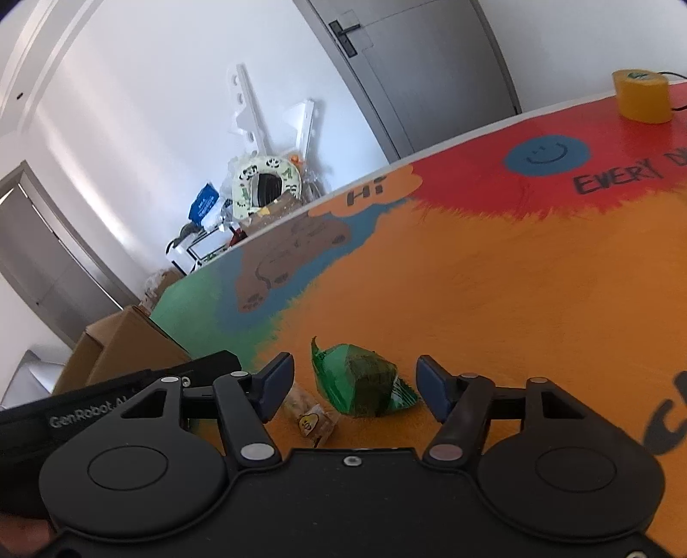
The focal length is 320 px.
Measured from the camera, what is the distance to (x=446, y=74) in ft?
4.71

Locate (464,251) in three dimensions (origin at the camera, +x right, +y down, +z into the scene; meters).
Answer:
(0.084, -0.024, 0.234)

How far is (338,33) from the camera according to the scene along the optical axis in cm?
130.4

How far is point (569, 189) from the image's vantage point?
21.8 cm

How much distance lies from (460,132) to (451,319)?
5.940 feet

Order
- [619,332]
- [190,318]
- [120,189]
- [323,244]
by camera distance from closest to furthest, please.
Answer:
[619,332] → [323,244] → [190,318] → [120,189]

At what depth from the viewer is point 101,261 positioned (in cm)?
215.6

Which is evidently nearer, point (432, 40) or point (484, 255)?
point (484, 255)

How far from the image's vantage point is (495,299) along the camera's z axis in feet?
0.62

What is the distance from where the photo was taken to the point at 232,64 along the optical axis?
1396 mm

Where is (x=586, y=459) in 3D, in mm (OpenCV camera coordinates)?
(47, 36, 45)

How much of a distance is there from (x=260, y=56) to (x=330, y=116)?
0.55 meters

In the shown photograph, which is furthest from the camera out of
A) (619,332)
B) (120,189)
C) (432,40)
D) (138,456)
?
(120,189)

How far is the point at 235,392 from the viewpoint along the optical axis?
3.19 inches

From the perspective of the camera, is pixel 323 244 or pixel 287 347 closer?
pixel 287 347

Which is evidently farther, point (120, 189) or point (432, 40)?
point (120, 189)

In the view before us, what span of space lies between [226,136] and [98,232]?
1.56 metres

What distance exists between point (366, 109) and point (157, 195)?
1568mm

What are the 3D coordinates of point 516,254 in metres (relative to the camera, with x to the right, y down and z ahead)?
(0.114, -0.021, 0.205)

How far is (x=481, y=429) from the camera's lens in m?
0.07

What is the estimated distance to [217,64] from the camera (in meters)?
1.39

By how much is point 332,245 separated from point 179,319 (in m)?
0.26

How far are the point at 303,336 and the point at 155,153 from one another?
2175mm
